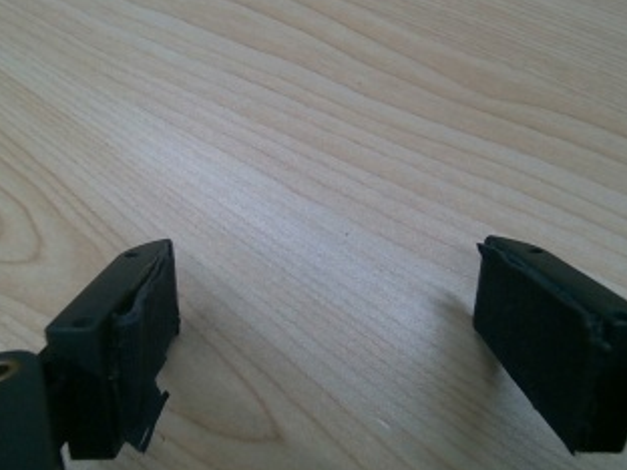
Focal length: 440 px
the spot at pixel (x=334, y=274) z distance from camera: 11.6 cm
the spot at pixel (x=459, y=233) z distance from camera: 12.4 cm
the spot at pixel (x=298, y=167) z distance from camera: 13.1 cm
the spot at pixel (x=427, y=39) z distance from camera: 16.1 cm
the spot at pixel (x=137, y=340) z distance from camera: 6.6 cm
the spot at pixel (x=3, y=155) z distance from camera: 12.8 cm
